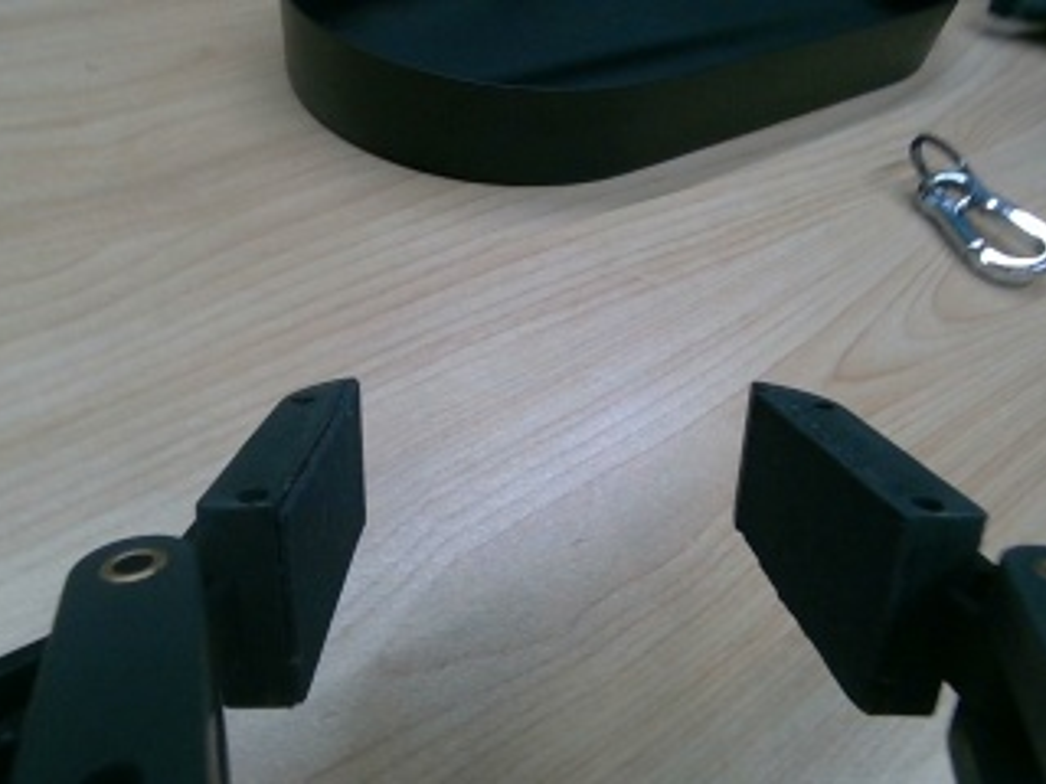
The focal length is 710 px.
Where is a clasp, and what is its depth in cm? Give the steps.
Pixel: (985, 210)
Endpoints: (917, 172), (1042, 272)
Apparent size = √((1042 - 917)² + (272 - 172)²) = 160 px
True size ≈ 4.8 cm
Depth = focal length × true size / apparent size = 710 × 4.8 / 160 = 21.3 cm
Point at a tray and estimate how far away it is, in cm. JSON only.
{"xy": [609, 112], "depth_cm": 20.4}
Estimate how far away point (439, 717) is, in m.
0.116
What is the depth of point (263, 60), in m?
0.249
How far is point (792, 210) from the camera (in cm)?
22.0
